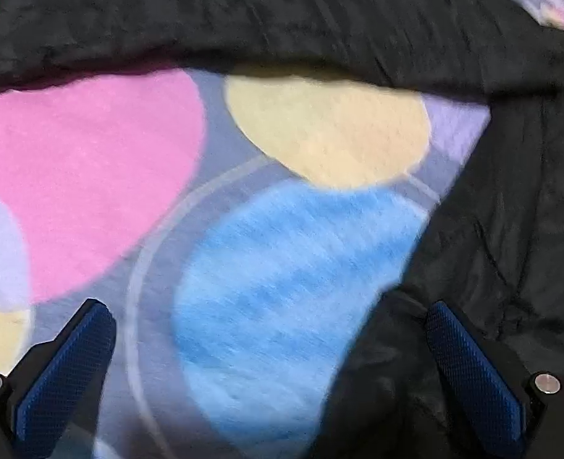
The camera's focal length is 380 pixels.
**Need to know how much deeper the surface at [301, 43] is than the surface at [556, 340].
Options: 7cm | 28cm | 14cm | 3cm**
7cm

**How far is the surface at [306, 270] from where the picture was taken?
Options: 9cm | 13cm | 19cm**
13cm

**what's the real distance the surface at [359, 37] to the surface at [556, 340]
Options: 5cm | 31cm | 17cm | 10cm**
17cm

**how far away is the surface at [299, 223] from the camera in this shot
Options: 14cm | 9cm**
14cm

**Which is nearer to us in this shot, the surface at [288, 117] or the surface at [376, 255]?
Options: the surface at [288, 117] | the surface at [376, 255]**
the surface at [376, 255]

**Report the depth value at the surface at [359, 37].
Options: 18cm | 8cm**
18cm

